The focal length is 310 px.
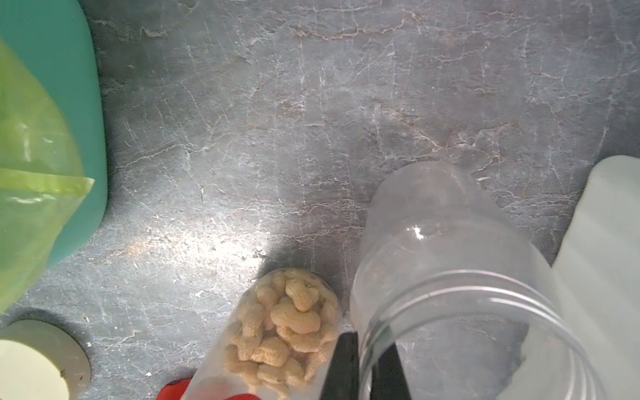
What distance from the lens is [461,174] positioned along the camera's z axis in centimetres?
18.5

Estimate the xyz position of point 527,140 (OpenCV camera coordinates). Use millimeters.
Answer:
(128, -34, 175)

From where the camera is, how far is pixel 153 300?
0.265 m

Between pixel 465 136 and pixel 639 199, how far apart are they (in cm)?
8.8

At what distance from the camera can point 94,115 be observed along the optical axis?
20.6cm

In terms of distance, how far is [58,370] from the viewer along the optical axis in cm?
27.7

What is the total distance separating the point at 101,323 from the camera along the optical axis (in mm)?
282

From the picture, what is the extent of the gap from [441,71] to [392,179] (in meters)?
0.067

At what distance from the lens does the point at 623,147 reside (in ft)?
0.548

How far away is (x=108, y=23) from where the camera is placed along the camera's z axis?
0.652ft

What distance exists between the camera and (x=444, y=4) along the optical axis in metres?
0.161

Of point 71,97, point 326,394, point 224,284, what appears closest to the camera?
point 326,394

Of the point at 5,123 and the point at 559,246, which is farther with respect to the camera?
the point at 559,246

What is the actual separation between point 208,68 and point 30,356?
254mm

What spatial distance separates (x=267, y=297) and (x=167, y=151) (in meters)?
0.111

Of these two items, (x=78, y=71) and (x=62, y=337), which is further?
(x=62, y=337)

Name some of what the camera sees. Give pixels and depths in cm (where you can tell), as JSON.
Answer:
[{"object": "moldy peanuts", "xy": [285, 324], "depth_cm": 19.4}, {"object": "empty clear jar", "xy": [473, 296]}]

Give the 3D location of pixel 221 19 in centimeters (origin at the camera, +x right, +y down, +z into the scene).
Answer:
(-5.6, -9.9, 18.6)
